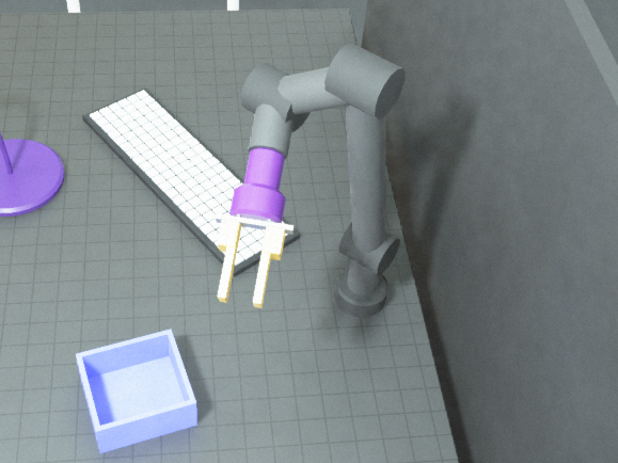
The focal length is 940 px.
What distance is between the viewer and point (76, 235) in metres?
1.453

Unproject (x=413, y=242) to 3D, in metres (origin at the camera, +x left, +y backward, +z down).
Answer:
(-0.179, -1.606, 0.019)

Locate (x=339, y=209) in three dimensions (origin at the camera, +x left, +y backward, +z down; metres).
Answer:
(-0.051, -1.529, -0.036)

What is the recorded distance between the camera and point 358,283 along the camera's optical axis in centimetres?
135.4

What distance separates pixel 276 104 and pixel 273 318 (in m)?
0.422

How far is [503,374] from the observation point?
1.178m

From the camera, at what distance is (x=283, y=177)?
1.568 metres

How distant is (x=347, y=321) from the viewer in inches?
54.44

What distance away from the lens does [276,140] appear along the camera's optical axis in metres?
1.049

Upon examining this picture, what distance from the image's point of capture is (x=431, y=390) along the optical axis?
1.315 metres

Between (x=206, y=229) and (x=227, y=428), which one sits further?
(x=206, y=229)

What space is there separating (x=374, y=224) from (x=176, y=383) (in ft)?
1.151

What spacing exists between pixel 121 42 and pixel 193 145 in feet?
1.091

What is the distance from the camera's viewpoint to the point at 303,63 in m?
1.769

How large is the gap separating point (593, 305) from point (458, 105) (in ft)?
1.583

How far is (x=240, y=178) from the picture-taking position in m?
1.539

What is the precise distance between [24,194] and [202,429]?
0.501 metres

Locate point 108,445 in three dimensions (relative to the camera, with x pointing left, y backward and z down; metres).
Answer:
(0.259, -1.207, 0.276)

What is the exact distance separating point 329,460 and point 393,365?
17.8 cm
